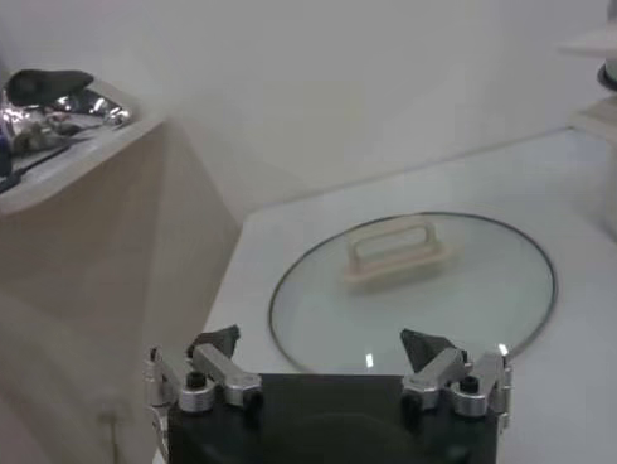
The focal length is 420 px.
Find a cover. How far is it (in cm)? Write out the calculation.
Pixel: (417, 290)
Opposite edges: (267, 320), (551, 265)
Span in the image = √((551 − 267)² + (320 − 265)²) = 289 px
Physical span ≈ 28.7 cm
Depth = focal length × physical span ÷ span in the image = 420 × 28.7 ÷ 289 = 41.7 cm
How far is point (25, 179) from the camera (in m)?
0.416
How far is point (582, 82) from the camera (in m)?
0.610
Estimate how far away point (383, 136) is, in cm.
66.8
